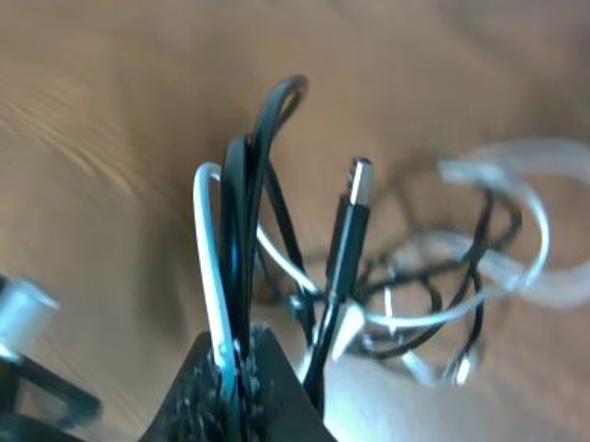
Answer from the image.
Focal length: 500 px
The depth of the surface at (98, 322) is 46.3 centimetres.
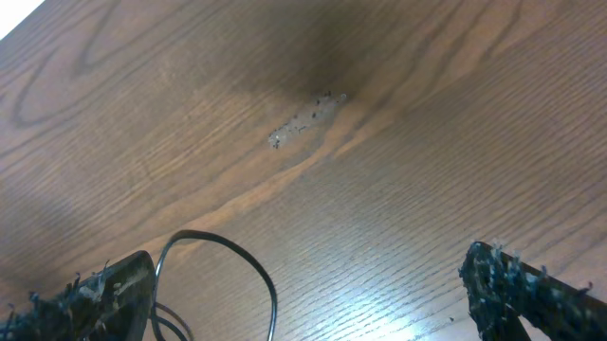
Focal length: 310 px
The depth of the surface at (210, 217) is 29.9 centimetres.
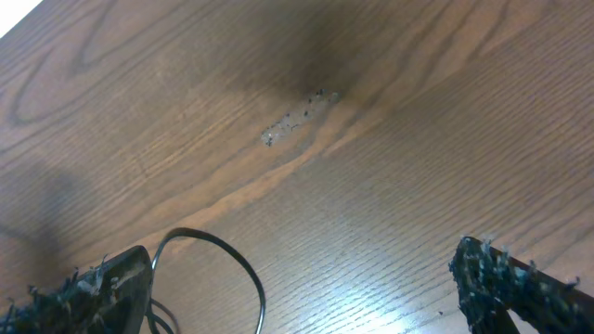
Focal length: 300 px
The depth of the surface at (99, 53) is 34.1 centimetres.
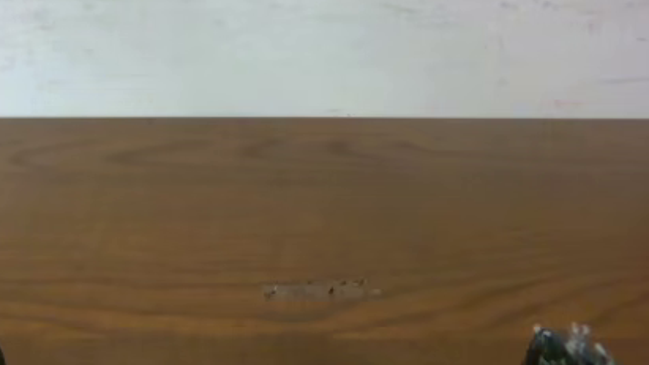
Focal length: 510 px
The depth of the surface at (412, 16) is 58.8 centimetres.
